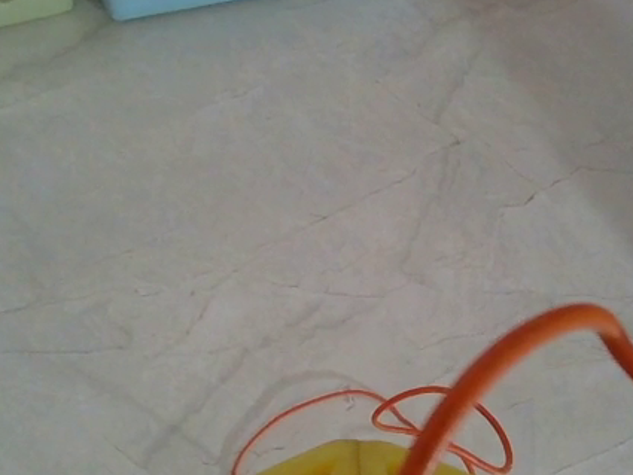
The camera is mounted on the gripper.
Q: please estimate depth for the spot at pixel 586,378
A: approximately 30.5 cm
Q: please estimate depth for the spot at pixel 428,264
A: approximately 30.7 cm
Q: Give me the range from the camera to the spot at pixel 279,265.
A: approximately 29.0 cm
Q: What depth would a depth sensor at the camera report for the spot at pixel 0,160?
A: approximately 27.9 cm
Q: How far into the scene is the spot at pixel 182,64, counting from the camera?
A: approximately 31.4 cm
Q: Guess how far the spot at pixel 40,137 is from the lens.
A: approximately 28.6 cm
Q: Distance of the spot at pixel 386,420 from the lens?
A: approximately 27.6 cm
